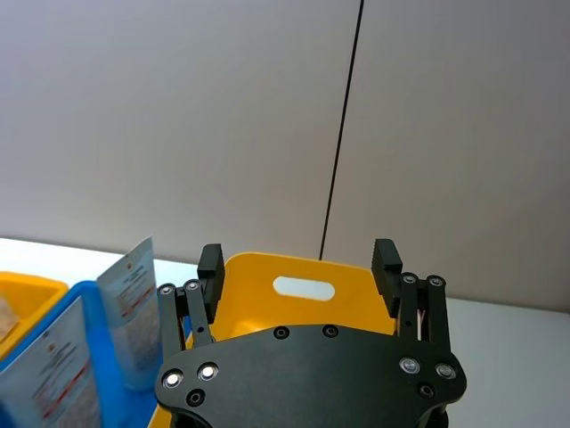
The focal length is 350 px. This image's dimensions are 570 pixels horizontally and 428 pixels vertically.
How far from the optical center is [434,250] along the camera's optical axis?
56.8cm

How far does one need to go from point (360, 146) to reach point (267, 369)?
427 millimetres

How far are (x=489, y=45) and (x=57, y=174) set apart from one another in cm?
64.1

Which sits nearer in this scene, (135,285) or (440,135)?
(135,285)

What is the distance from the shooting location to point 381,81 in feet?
1.486

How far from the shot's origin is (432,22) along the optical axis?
41.8 cm

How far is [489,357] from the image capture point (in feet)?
1.624

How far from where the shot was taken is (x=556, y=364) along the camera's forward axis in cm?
50.0

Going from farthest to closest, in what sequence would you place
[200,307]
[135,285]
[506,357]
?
1. [506,357]
2. [135,285]
3. [200,307]

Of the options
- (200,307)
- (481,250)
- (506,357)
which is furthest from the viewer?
(481,250)

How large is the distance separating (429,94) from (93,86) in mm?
456

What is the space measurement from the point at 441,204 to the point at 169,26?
0.452 m

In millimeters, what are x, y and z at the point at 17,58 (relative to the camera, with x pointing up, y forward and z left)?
(209, 470, 364)

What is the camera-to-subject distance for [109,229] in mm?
595

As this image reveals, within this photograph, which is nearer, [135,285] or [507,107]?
[135,285]

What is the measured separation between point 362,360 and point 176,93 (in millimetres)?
457

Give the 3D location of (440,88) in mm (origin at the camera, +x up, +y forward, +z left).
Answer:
(161, 452, -200)

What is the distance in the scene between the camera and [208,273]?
0.556 feet

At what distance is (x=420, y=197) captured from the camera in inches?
20.70

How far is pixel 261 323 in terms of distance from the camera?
0.484 meters

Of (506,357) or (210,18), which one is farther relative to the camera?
(506,357)

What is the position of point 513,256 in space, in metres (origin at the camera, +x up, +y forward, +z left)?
(-0.071, 0.561, -0.367)

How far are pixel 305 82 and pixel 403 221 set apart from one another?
25.8 centimetres
